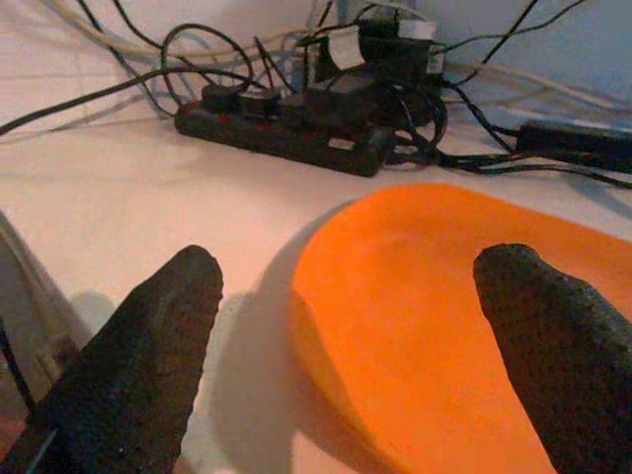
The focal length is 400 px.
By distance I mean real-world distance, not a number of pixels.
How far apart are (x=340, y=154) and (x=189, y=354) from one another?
30.7cm

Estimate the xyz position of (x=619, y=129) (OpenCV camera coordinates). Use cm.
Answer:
(33.1, -12.4, 43.2)

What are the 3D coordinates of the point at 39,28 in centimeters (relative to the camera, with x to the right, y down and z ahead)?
(-27.1, -21.0, 38.7)

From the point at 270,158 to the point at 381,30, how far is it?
253mm

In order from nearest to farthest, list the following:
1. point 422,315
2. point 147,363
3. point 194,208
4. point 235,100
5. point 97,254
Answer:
point 147,363 → point 422,315 → point 97,254 → point 194,208 → point 235,100

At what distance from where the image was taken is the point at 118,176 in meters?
0.343

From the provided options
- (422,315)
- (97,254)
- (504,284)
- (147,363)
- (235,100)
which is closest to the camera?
(147,363)

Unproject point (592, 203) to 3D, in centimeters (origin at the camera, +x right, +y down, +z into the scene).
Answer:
(23.5, -3.3, 33.8)

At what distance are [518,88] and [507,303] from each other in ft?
1.628

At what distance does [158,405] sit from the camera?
67 mm

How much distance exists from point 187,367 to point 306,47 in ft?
1.848

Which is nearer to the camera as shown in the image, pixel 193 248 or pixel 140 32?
pixel 193 248

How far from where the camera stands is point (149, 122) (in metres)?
0.476

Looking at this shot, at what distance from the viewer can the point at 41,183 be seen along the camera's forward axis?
324 mm

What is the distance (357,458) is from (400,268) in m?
0.114

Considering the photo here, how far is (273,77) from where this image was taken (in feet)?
1.892

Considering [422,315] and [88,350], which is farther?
[422,315]

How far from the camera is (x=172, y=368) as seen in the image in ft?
0.237

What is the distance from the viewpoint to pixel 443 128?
1.254 feet

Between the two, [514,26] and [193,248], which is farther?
[514,26]

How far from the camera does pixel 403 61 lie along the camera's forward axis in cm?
48.6

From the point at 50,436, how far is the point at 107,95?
1.600 feet

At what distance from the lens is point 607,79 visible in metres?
0.431
